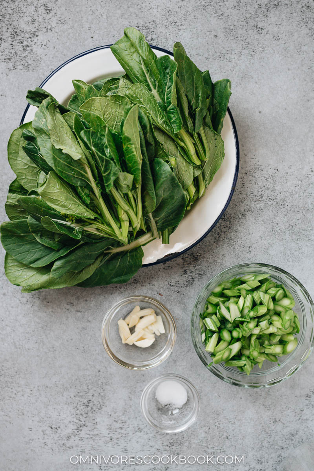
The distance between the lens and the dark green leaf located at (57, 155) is 0.514 m.
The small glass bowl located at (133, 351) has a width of 0.092 m.
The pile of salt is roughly 0.036 m across.
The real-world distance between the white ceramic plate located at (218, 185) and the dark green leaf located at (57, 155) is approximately 0.193 m.
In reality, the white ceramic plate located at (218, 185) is 0.254 m wide.
